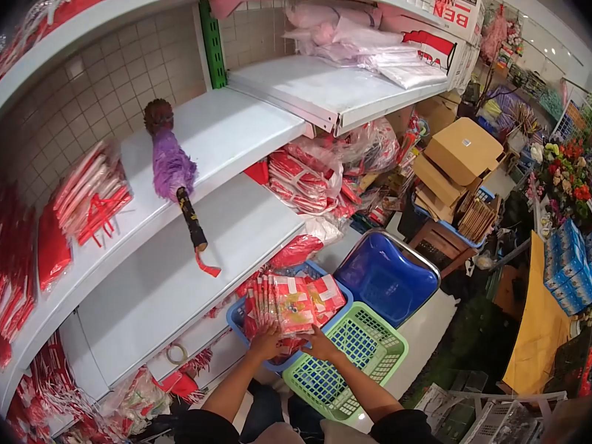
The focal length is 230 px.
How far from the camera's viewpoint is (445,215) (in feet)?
2.772

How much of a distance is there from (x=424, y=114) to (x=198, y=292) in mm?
1514

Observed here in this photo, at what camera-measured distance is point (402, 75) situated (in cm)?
51.7

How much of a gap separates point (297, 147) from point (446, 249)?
2.858 ft

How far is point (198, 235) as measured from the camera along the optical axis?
26.0cm

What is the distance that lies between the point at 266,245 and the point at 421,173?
694 millimetres

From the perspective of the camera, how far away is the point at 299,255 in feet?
2.576

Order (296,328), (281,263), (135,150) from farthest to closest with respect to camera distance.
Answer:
(281,263) → (296,328) → (135,150)

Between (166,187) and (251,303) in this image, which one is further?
(251,303)

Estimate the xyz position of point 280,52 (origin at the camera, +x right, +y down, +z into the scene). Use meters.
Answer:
(-0.053, -0.595, 0.638)

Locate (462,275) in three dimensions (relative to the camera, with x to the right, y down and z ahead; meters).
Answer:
(1.363, 0.432, 1.452)

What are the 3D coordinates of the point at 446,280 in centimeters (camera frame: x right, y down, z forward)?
(125.7, 48.5, 154.6)

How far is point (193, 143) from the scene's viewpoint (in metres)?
0.400

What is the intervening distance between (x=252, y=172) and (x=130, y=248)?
57.9 centimetres

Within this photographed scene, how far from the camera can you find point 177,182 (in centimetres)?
29.4

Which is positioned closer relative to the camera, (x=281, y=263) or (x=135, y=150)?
(x=135, y=150)

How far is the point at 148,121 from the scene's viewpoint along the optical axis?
1.272 ft

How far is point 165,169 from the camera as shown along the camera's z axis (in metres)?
0.284

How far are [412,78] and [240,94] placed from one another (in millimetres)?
517

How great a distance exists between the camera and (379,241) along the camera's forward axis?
74.4 cm

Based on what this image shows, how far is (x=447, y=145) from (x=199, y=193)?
888 mm

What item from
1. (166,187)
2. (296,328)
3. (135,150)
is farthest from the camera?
(296,328)
